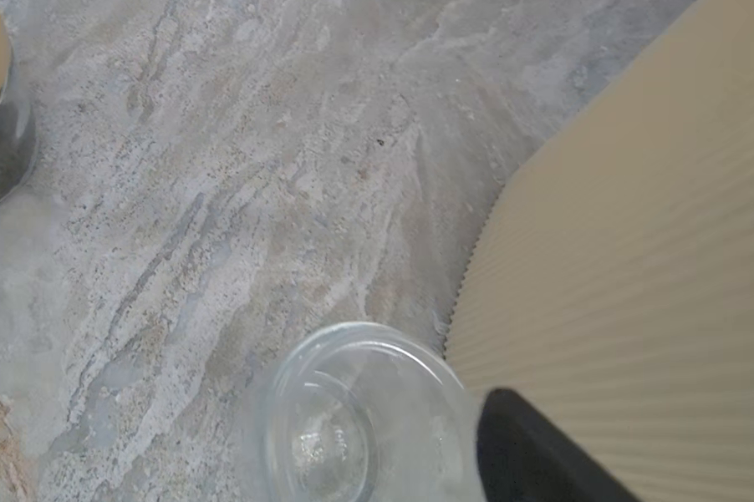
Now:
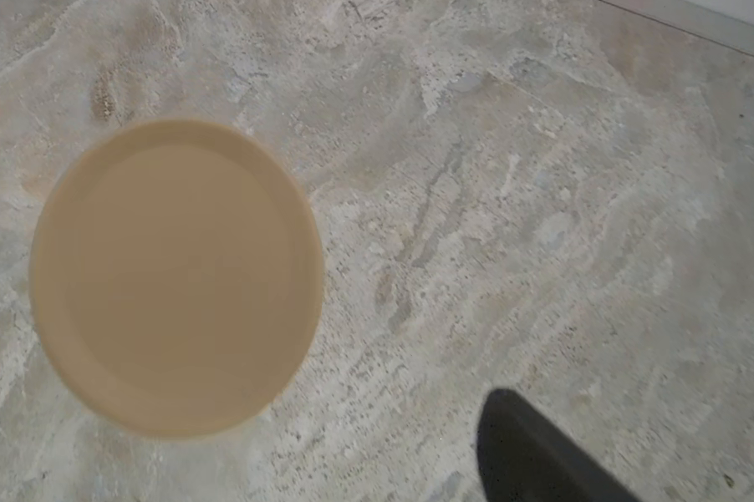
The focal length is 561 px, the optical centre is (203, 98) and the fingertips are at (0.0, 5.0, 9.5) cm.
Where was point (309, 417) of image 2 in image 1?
[90, 192]
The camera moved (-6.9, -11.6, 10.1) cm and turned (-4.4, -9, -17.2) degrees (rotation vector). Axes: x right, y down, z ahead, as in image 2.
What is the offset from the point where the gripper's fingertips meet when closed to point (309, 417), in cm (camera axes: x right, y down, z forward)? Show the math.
In image 1: (90, 192)
Lens distortion: small
Corrected for the turn = (90, 192) rotated by (4.4, 9, 17.2) degrees = (163, 124)
Shift in y = 124 - 417 = -293 px
Pixels from centre = 124 - 98 = 26 px
Depth = (focal length * move down - pixels from centre * move ahead) / shift = (561 * (-11.6) - 26 * 10.1) / (-293) = (-6507.6 - 262.6) / (-293) = -6770.2 / (-293) = 23.1 cm
Right of the camera: about 4.4 cm
Down from the camera: about 12.3 cm
From the fingertips = (right, down, depth) - fingertips = (4.4, 12.3, 23.1) - (0.0, 5.0, 9.5) = (4.4, 7.3, 13.6) cm
If I closed now, would that point be between the fingertips? no
